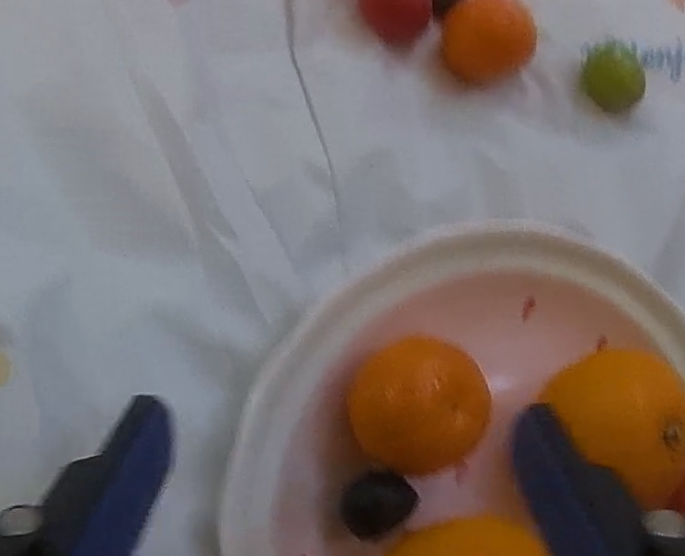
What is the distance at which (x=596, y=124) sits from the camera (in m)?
0.243

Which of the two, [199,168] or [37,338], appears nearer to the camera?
[37,338]

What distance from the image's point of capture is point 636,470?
5.79 inches

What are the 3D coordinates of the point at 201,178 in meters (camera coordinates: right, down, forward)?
(-0.048, -0.034, 0.187)

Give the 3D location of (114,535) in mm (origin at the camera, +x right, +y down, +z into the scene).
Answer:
(-39, 45, 85)

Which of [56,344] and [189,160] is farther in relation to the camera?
[189,160]

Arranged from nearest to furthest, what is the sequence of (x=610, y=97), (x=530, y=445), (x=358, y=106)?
(x=530, y=445), (x=358, y=106), (x=610, y=97)

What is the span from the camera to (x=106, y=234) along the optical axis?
0.566ft

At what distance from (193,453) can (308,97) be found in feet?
0.450

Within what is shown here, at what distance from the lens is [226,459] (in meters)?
0.162

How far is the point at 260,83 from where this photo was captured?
0.689 feet

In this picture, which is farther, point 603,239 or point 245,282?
point 603,239

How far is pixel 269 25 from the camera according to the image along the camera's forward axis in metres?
0.219

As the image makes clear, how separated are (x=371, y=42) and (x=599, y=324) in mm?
151

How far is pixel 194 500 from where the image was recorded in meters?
0.155

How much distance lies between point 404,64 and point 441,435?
15.6cm

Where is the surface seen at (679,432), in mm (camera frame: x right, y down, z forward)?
(106, 49, 151)

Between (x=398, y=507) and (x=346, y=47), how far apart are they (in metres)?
0.179

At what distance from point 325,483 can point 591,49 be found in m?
0.241

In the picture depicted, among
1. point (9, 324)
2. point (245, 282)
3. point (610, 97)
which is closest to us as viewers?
point (9, 324)

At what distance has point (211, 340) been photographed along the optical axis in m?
0.171

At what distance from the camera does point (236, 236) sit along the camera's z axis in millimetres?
185

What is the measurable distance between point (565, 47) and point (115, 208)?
22.3 cm
